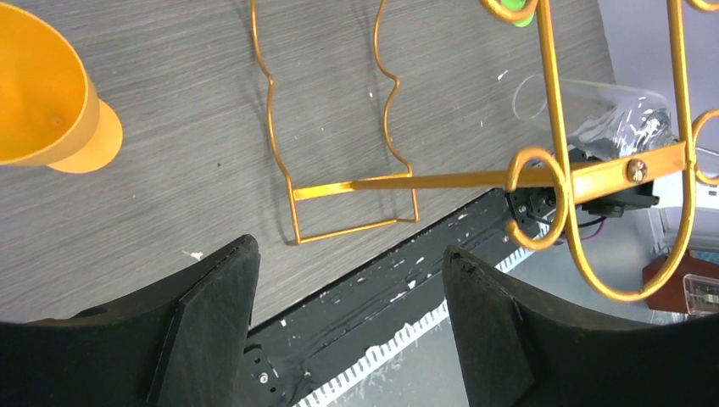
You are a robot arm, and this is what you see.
pixel (588, 191) depth estimate: 13.3 cm
pixel (495, 293) depth estimate: 9.3 cm
pixel (576, 39) depth estimate: 63.4 cm
pixel (184, 381) depth estimate: 8.4 cm
pixel (272, 243) depth estimate: 41.2 cm
pixel (108, 216) depth estimate: 34.4 cm
pixel (457, 220) depth value: 52.6 cm
pixel (457, 220)–pixel (588, 191) distance: 39.8 cm
